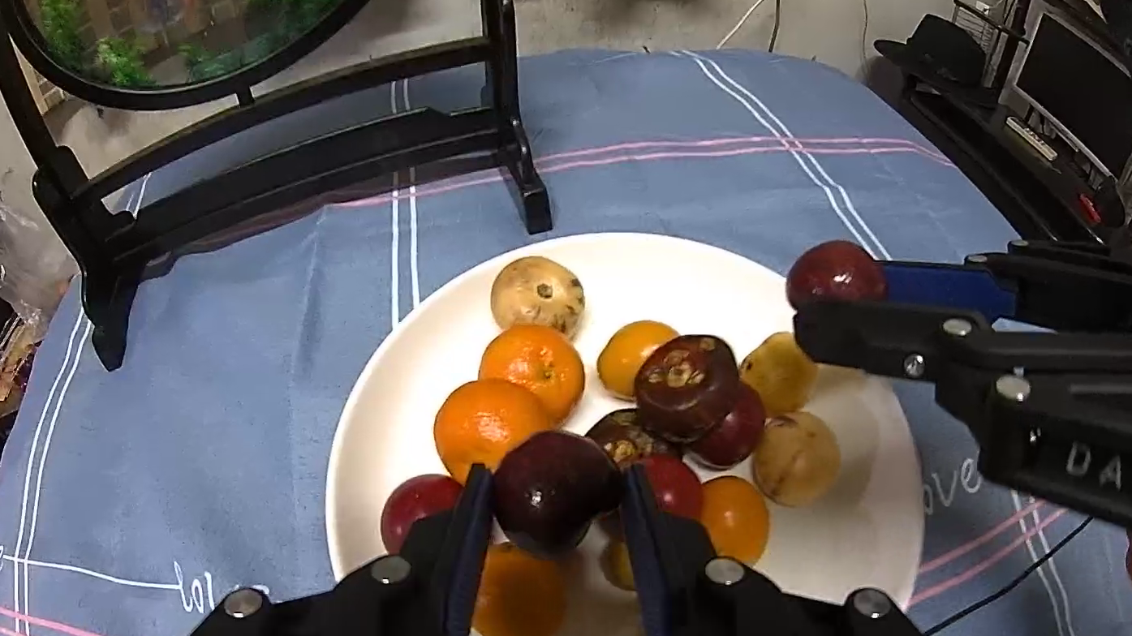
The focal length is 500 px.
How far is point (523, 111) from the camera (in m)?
0.40
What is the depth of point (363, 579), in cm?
7.2
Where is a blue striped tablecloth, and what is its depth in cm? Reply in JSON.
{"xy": [215, 354], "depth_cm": 25.6}
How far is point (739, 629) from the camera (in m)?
0.06
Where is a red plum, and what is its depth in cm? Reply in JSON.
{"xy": [836, 276], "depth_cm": 12.0}
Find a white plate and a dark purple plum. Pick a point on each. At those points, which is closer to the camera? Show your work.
White plate: pixel (871, 549), depth ≈ 17.0 cm
Dark purple plum: pixel (556, 502), depth ≈ 10.8 cm
Depths: 10.8 < 17.0
Closer: dark purple plum
